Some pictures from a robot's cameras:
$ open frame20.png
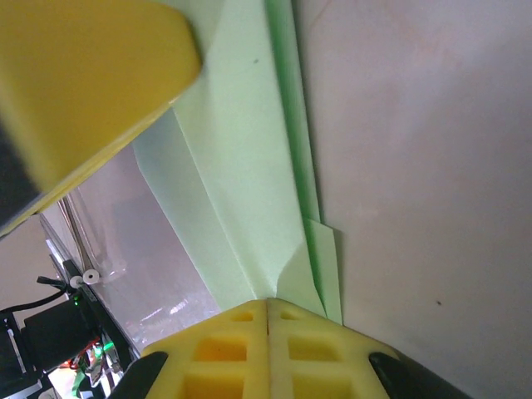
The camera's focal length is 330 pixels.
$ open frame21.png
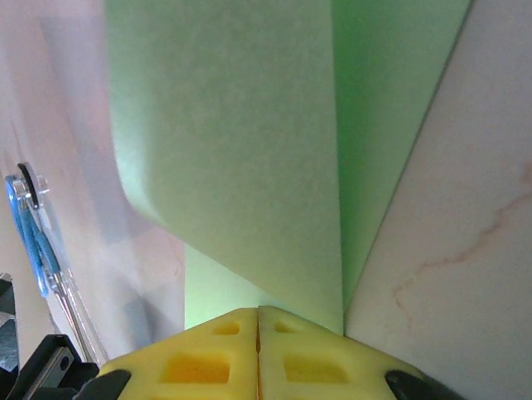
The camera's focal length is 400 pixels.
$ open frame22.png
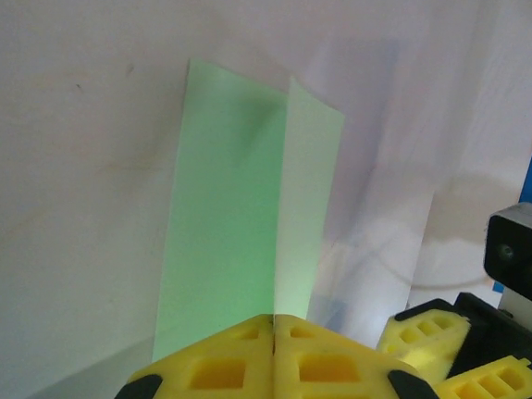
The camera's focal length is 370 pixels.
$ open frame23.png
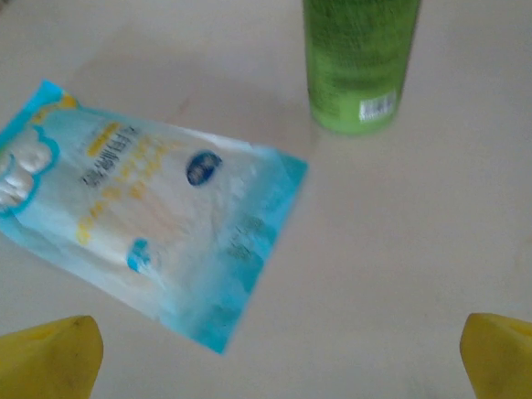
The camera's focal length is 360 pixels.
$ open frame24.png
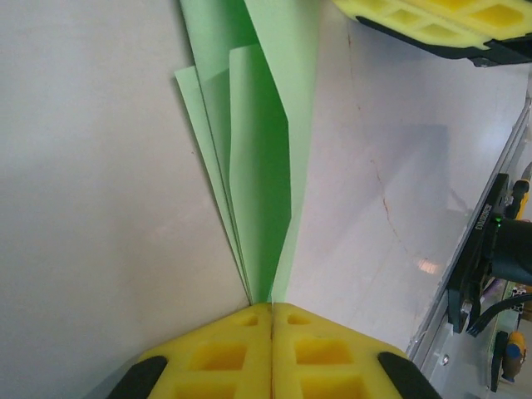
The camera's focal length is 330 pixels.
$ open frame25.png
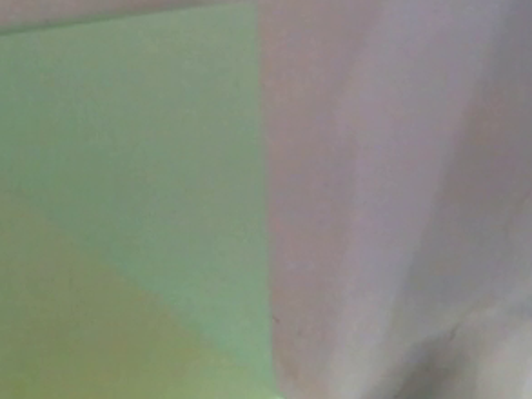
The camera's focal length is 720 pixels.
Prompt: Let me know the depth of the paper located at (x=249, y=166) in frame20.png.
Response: around 8.0 cm

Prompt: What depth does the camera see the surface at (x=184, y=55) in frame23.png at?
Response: around 25.3 cm

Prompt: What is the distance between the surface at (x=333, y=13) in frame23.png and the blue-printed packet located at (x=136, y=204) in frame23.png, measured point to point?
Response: around 11.8 cm

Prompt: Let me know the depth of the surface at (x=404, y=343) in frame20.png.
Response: around 6.2 cm

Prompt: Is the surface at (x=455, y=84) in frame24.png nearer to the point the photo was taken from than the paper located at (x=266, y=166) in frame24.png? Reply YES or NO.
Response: NO

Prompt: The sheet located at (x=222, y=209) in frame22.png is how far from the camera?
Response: around 10.6 cm

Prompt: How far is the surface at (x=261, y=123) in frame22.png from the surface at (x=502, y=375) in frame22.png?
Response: around 16.2 cm

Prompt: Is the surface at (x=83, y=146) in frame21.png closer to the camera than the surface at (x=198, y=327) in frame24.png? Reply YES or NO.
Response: NO

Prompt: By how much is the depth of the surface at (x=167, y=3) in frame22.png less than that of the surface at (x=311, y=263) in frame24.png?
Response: 3.9 cm

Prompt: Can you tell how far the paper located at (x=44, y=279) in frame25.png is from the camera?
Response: around 7.9 cm

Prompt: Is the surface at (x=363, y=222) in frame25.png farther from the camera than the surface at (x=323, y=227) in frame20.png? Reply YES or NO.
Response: YES

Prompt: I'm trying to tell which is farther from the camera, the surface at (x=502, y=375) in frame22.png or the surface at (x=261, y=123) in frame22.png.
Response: the surface at (x=502, y=375) in frame22.png

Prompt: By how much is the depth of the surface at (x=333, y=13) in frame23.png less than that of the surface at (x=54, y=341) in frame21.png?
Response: 5.5 cm

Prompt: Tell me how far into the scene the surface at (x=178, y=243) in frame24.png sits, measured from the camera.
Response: around 7.1 cm

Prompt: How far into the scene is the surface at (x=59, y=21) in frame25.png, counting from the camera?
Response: around 7.8 cm

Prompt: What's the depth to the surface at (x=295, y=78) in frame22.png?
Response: around 12.5 cm

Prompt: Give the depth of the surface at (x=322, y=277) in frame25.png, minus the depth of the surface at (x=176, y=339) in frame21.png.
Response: 4.6 cm

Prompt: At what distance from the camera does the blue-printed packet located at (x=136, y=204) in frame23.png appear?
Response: around 16.9 cm

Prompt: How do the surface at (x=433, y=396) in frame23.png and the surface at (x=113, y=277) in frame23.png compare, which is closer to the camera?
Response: the surface at (x=433, y=396) in frame23.png

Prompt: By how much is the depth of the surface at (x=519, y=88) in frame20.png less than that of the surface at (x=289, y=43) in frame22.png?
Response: 7.8 cm

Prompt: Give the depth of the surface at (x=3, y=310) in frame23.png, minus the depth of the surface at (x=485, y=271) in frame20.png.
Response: 11.5 cm

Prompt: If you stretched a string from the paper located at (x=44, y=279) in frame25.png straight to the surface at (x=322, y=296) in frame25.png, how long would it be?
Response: around 5.5 cm

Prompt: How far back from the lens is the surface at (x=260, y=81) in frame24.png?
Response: around 7.3 cm

